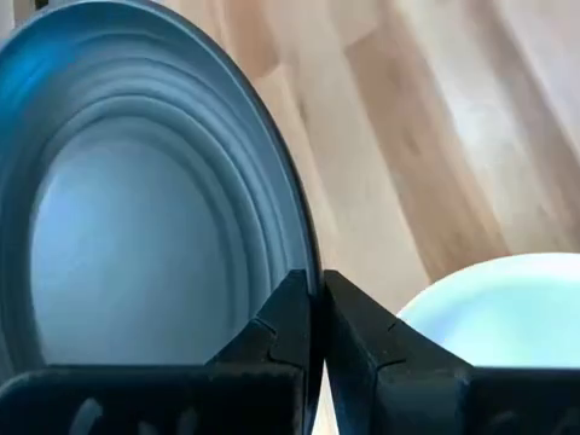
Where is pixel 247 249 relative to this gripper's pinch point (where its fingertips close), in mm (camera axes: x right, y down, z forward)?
(-22, -9, 18)

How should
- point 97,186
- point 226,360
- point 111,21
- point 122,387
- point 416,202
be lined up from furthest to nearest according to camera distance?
point 416,202, point 97,186, point 111,21, point 226,360, point 122,387

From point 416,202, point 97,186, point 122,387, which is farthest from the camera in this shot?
point 416,202

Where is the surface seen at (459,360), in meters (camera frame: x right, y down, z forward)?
(0.027, 0.023, 0.062)

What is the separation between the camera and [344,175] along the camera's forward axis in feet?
0.84

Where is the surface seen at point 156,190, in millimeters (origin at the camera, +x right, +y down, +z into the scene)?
(-50, -10, 146)

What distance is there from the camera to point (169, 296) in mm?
145

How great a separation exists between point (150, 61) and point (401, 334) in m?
0.12

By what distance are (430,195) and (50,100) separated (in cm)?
19.6

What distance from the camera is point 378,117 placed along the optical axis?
0.25 m

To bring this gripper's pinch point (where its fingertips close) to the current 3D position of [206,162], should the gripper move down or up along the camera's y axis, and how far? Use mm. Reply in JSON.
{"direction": "up", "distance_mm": 39}

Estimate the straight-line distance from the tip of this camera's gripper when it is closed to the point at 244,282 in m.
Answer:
0.03

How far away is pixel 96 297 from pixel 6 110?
8.7 cm

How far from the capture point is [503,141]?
0.690 ft

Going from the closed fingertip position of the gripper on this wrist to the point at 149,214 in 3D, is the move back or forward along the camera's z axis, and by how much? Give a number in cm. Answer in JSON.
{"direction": "forward", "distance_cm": 3.9}

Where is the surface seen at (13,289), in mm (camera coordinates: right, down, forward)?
(-129, 34, 179)

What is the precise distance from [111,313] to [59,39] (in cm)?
10.7

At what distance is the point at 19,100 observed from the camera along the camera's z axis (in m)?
0.16

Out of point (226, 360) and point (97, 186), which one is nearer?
point (226, 360)

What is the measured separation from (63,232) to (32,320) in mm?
46

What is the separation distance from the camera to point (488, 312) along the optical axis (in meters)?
0.20

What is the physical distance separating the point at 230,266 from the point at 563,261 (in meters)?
0.15

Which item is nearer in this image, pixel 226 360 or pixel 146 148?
pixel 226 360

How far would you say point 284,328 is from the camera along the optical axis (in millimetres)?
71

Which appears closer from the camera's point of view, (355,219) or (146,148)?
(146,148)

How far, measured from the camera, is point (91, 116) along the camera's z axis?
15.6cm

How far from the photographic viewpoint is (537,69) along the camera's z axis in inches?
8.11
